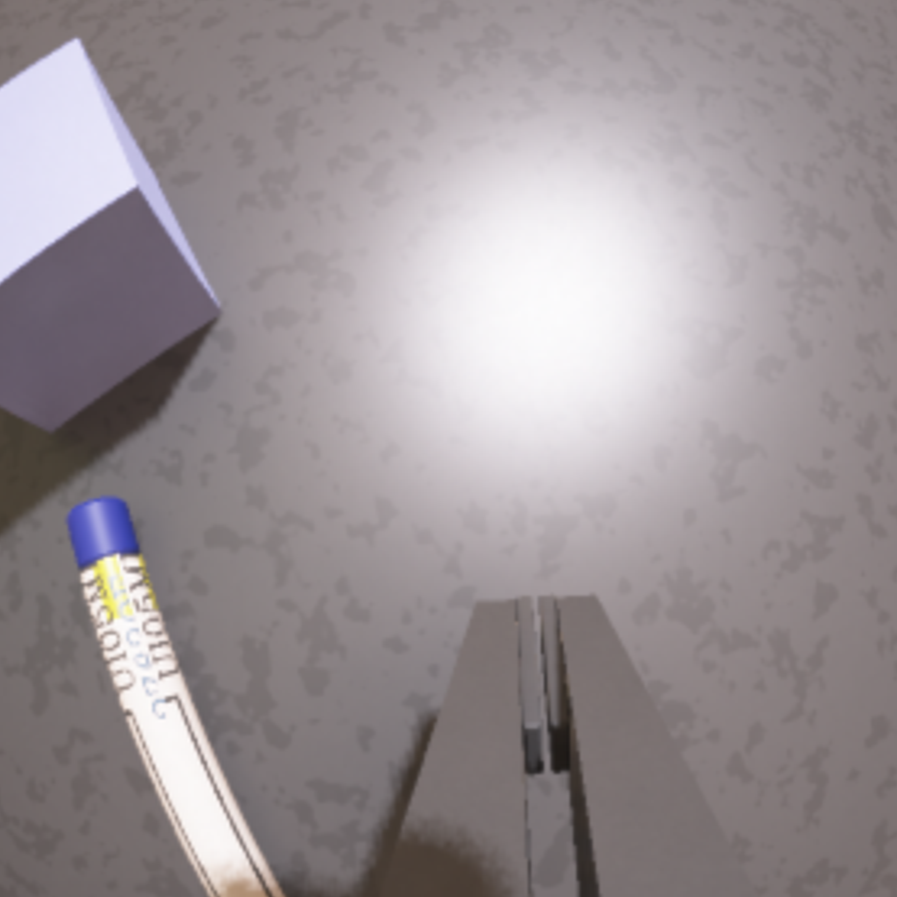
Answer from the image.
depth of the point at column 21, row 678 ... 11.2 centimeters.
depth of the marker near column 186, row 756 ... 10.4 centimeters.
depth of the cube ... 8.3 centimeters.
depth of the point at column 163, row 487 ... 12.8 centimeters.
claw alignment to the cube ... 8.1 centimeters left, then 5.5 centimeters up.
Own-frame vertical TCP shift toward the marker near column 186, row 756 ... Down.
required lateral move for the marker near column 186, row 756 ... Left.
